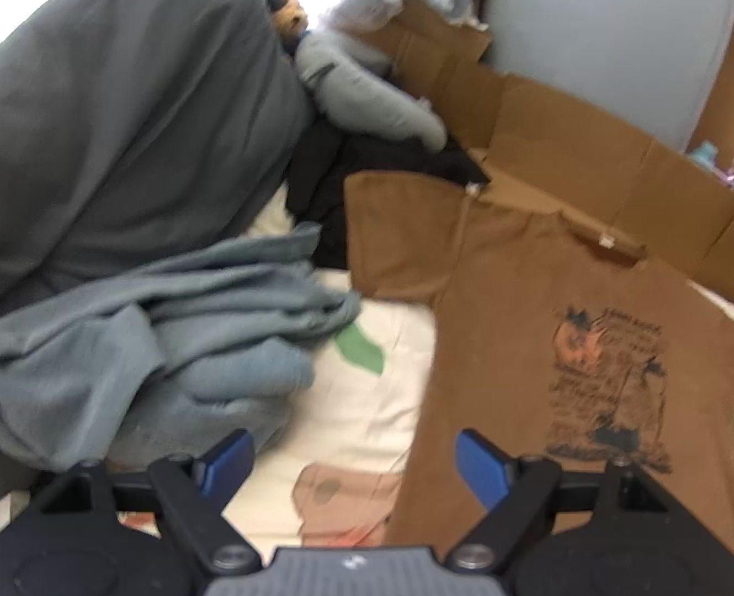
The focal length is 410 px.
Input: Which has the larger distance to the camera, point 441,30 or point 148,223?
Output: Point 441,30.
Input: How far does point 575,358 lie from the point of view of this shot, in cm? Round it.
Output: ~49 cm.
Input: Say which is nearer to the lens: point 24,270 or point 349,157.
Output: Point 24,270.
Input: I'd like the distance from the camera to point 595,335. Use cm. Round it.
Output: ~52 cm.
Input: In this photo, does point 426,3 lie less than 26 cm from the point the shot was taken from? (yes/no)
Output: No.
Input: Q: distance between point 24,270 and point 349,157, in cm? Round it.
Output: ~46 cm.
